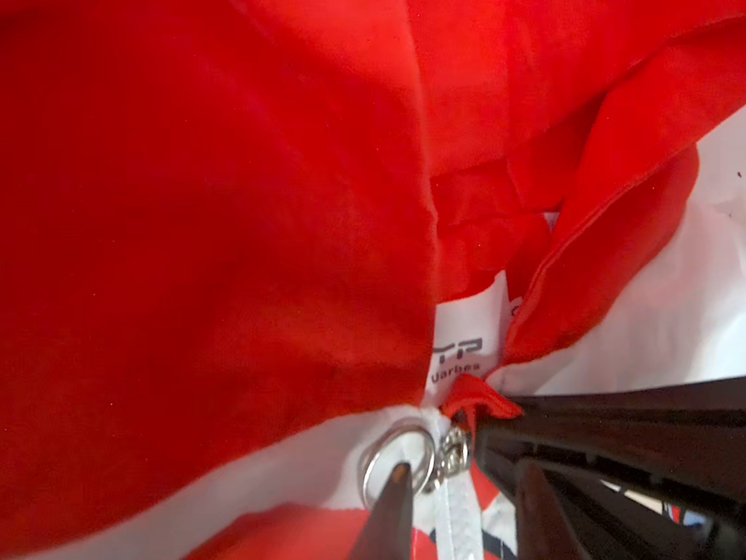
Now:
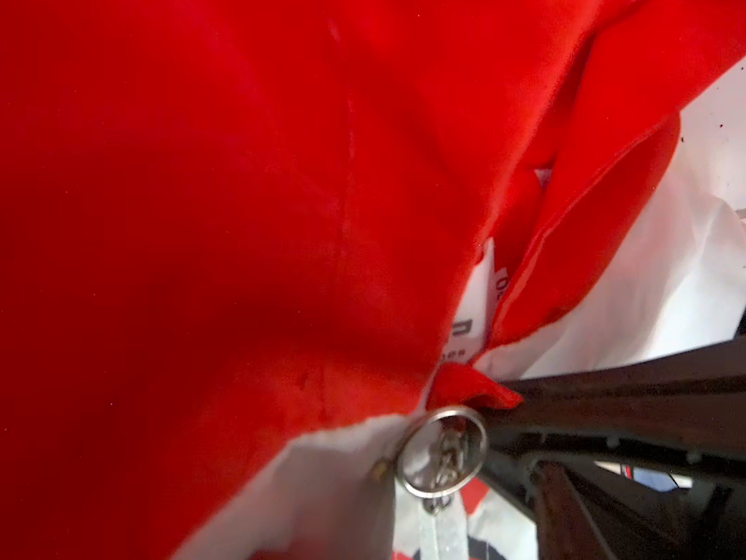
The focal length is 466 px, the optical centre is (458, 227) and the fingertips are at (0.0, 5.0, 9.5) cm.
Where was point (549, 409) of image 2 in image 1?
[540, 423]
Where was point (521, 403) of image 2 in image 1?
[520, 415]
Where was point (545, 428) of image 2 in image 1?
[536, 439]
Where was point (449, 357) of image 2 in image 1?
[465, 370]
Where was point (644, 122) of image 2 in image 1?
[638, 169]
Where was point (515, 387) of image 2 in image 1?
[518, 401]
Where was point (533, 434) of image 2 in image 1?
[527, 443]
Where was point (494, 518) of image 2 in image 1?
[507, 519]
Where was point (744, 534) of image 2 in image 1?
out of view
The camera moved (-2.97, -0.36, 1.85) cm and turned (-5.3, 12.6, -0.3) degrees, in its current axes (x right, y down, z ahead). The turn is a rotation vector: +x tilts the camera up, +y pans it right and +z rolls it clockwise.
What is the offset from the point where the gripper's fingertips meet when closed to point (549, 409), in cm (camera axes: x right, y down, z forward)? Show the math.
Match in image 1: (540, 423)
Lens distortion: small
Without the rotation = (540, 423) rotated by (5.3, -12.6, 0.3) degrees = (435, 372)
Parallax in x = 435 - 549 = -114 px
Pixels from centre = 435 - 458 = -23 px
Depth = (focal length * move right - pixels from centre * move ahead) / parallax = (466 * (-2.97) - (-23) * 1.85) / (-114) = (-1384.02 - (-42.55)) / (-114) = -1341.47 / (-114) = 11.8 cm
Right of the camera ≈ 2.3 cm
Down from the camera ≈ 4.3 cm
From the fingertips = (right, down, depth) - fingertips = (2.3, 4.3, 11.8) - (0.0, 5.0, 9.5) = (2.3, -0.7, 2.3) cm
If I closed now, would that point be between the fingertips? no
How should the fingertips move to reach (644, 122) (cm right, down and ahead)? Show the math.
Match in image 1: (638, 169)
Lens distortion: small
Without the rotation = (638, 169) rotated by (5.3, -12.6, 0.3) degrees = (530, 130)
Parallax in x = 530 - 644 = -114 px
Pixels from centre = 530 - 458 = 72 px
Depth = (focal length * move right - pixels from centre * move ahead) / parallax = (466 * (-2.97) - 72 * 1.85) / (-114) = (-1384.02 - 133.2) / (-114) = -1517.22 / (-114) = 13.3 cm
Right of the camera ≈ 5.3 cm
Down from the camera ≈ -2.8 cm
From the fingertips = (right, down, depth) - fingertips = (5.3, -2.8, 13.3) - (0.0, 5.0, 9.5) = (5.3, -7.8, 3.8) cm
If I closed now, would that point be between the fingertips? no
